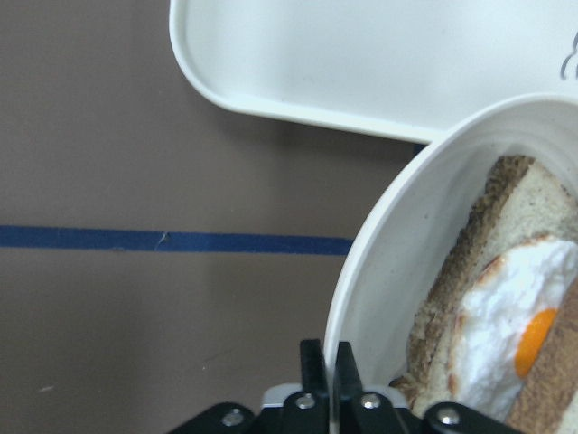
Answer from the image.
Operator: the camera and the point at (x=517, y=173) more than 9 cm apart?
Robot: yes
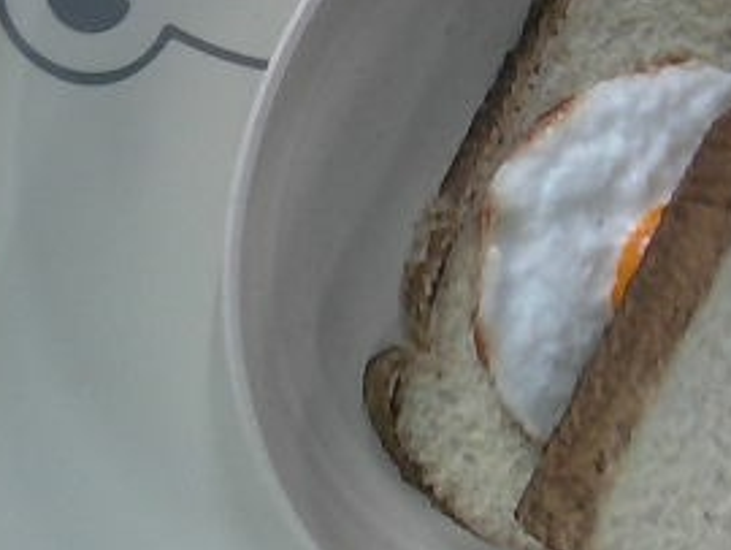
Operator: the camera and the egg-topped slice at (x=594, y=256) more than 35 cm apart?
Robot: no
